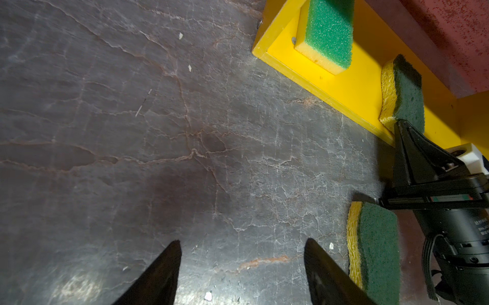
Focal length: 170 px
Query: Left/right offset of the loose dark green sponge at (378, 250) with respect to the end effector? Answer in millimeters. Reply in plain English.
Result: Estimate: 154 millimetres to the right.
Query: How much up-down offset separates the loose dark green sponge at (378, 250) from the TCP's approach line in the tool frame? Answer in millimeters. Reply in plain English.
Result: Estimate: 95 millimetres down.
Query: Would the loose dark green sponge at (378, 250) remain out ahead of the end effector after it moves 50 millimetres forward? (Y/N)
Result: Y
